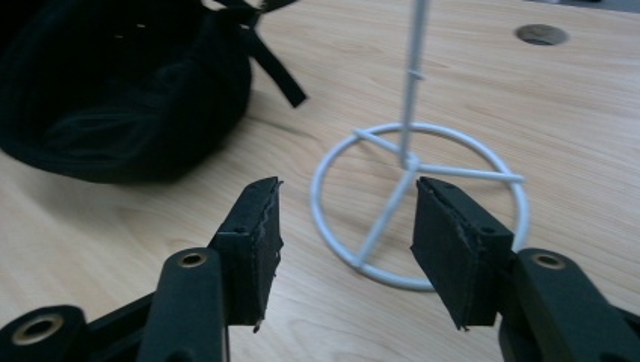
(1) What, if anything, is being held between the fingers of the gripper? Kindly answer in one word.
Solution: Nothing
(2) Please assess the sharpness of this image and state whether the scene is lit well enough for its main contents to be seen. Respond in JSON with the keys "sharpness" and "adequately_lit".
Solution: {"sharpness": "slightly blurry", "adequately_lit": true}
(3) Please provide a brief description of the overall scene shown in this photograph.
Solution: The photograph shows a light wood-grain surface viewed from above a pair of open black gripper fingers. Beyond the fingers stands a pale wire stand with a circular base and an upright rod, while a black fabric item with a strap lies at the upper left. A round, dark metallic disc or fitting is visible in the surface at the upper right.
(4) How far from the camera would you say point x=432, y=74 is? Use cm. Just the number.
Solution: 31.1
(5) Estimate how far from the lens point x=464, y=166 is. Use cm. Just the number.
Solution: 23.0
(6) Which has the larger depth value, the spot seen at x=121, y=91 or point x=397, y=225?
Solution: spot seen at x=121, y=91
